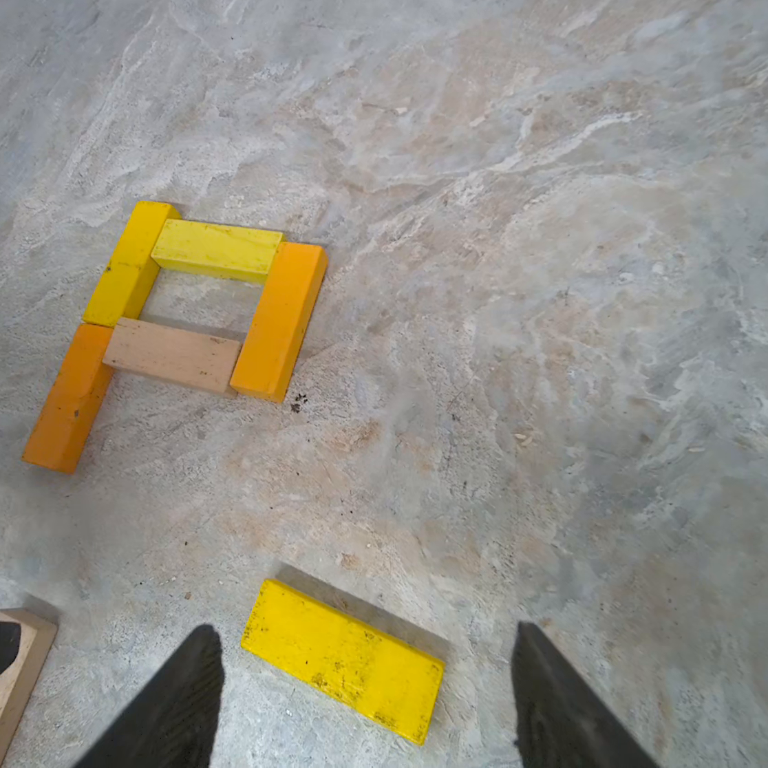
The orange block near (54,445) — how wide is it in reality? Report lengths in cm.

About 3cm.

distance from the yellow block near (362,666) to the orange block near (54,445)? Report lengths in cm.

About 22cm.

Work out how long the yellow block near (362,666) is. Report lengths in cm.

About 9cm.

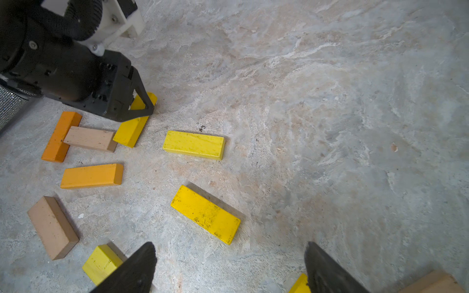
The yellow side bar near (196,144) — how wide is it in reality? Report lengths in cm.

About 3cm.

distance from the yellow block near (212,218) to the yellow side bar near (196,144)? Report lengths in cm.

About 10cm.

